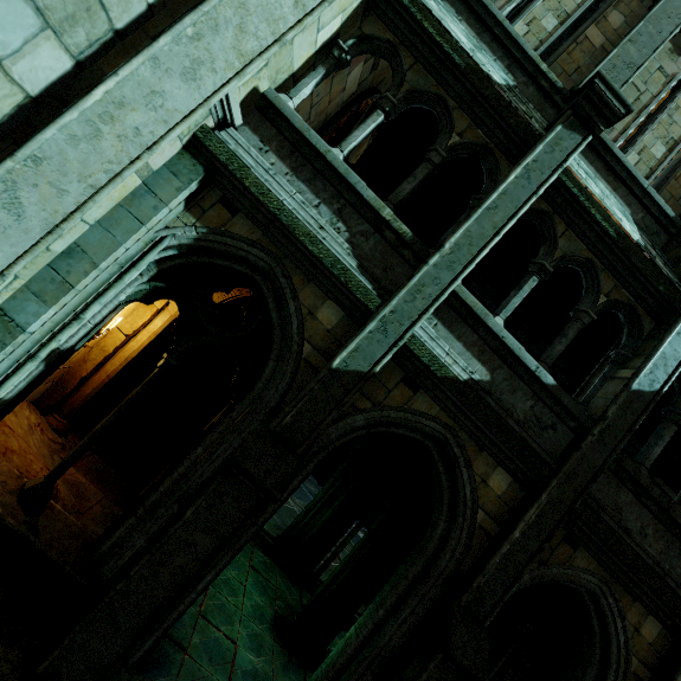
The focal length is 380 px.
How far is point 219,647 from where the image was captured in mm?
5932

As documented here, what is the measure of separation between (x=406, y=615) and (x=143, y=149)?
6.04m

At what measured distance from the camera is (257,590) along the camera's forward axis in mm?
8027

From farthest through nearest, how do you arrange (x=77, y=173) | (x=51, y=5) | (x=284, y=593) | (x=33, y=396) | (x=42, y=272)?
(x=284, y=593), (x=33, y=396), (x=42, y=272), (x=77, y=173), (x=51, y=5)

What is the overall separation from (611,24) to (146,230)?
30.5 ft

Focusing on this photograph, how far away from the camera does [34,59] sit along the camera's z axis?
9.35 ft

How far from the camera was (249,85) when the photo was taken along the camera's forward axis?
4574 millimetres

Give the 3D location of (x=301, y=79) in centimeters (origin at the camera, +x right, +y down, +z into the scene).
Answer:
(-54, -369, 538)

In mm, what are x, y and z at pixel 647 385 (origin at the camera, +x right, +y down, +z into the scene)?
(4283, 625, 5143)

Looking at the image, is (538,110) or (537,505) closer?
(537,505)

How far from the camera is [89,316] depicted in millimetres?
4621

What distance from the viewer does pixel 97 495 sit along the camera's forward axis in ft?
21.7

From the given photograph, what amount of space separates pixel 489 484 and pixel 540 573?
4.85 feet

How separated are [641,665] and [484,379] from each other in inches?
185

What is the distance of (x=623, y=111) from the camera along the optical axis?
4895 mm

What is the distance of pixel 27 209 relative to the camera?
122 inches

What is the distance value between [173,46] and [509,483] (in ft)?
19.8

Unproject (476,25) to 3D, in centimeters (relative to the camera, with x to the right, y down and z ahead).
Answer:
(245, -563, 669)

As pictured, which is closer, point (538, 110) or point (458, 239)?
point (458, 239)

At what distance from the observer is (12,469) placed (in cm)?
472

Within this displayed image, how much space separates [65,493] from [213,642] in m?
3.22

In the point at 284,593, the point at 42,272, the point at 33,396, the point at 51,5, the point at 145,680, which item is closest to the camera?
the point at 51,5

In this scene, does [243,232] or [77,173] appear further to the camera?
[243,232]
